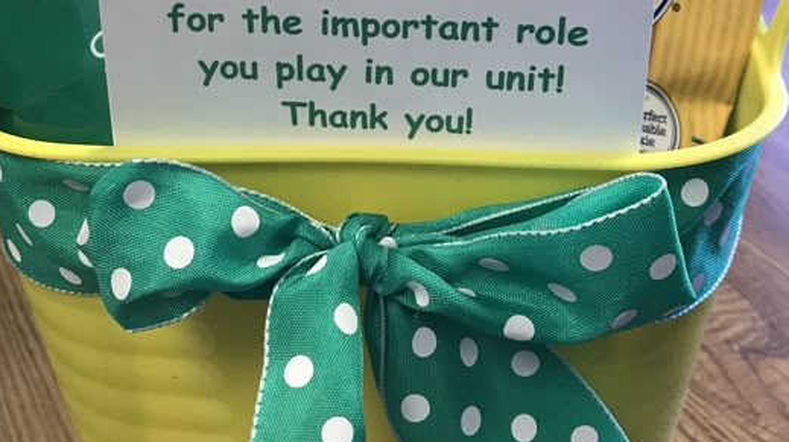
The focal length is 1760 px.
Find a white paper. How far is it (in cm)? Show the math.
Pixel: (370, 40)
Edge pixels: (105, 22), (648, 35)
Size in the image = sqrt((648 - 105)^2 + (35 - 22)^2) = 543 px
True size: about 11.7 cm
Distance = focal length * true size / size in the image = 1760 * 11.7 / 543 = 37.9 cm
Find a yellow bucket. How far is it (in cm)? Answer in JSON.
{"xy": [215, 353], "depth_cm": 39.7}
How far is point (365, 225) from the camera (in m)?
0.381
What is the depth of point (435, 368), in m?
0.387
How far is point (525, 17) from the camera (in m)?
0.376
